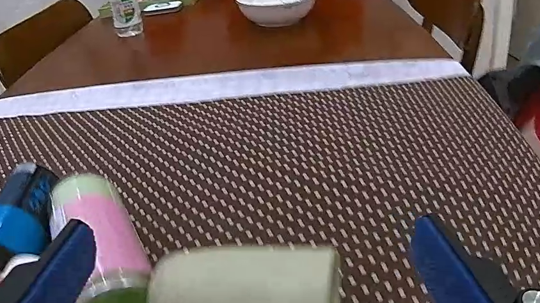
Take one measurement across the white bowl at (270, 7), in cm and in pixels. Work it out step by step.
True size ~ 14.7 cm
Edge pixels: (241, 10), (314, 1)
Size in the image = sqrt((314 - 241)**2 + (10 - 1)**2) = 74 px
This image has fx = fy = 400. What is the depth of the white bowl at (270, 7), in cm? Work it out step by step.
Distance from the camera = focal length * true size / size in the image = 400 * 14.7 / 74 = 79.5 cm
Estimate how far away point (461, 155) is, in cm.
36.4
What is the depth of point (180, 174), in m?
0.40
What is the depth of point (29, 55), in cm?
89.5
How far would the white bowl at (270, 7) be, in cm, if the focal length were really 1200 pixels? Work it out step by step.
Distance from the camera = focal length * true size / size in the image = 1200 * 14.7 / 74 = 238.4 cm
